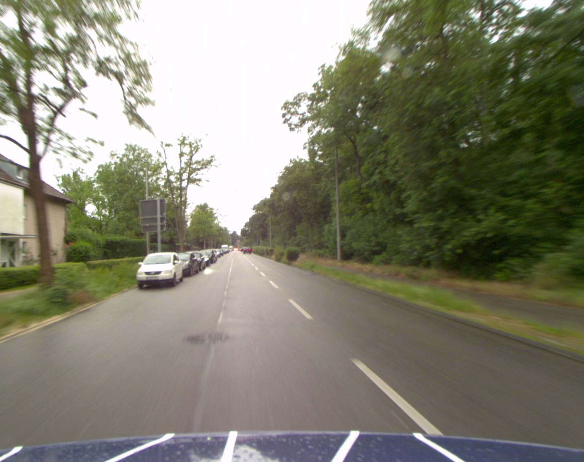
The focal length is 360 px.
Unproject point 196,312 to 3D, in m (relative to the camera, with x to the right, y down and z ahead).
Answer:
(-2.60, 2.15, 9.12)

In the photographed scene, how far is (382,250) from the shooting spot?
30.0m

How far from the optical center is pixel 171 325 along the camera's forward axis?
758 cm

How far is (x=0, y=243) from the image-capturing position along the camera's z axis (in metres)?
19.6

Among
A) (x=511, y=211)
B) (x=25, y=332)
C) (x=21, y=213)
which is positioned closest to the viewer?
(x=25, y=332)

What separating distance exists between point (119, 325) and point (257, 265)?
20771 mm

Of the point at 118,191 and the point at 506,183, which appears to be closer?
the point at 506,183

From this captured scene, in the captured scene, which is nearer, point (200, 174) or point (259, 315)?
point (259, 315)

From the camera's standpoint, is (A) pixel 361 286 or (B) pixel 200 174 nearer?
(A) pixel 361 286

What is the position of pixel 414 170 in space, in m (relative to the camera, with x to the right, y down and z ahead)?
(5.60, -2.85, 18.78)

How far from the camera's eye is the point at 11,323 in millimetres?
7021

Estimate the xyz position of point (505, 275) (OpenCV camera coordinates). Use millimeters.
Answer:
(8241, 1840, 15917)

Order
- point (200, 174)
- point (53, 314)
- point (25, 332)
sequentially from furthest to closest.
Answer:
point (200, 174) → point (53, 314) → point (25, 332)

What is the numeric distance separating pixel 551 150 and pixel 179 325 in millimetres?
14936

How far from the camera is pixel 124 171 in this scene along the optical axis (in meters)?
41.4

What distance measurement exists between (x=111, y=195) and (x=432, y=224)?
143ft

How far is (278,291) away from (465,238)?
871cm

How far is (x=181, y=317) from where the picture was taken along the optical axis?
8619 mm

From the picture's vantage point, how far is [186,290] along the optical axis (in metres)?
14.2

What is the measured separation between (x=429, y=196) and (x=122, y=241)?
28.5 m

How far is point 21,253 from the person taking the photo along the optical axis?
19.1m

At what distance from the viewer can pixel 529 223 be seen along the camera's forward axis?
1549cm

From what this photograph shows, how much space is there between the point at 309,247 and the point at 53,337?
49945 mm
